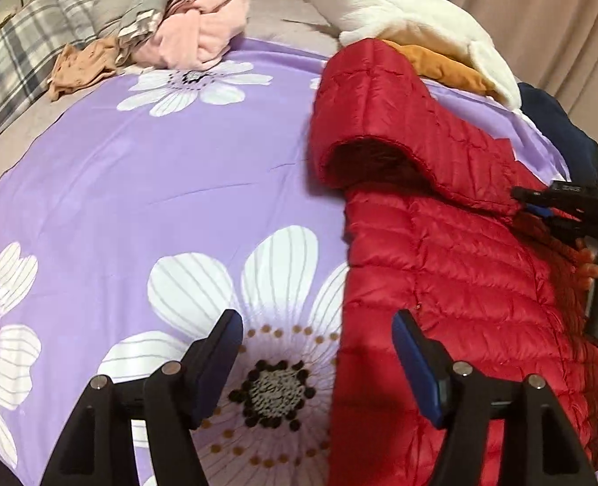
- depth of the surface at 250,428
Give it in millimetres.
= 132
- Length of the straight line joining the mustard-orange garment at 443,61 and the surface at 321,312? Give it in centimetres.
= 51.7
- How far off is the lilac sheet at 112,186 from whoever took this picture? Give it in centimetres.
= 22.2
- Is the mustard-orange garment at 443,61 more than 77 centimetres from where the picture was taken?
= no
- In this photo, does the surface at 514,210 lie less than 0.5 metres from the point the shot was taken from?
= yes
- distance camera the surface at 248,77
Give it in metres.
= 0.404
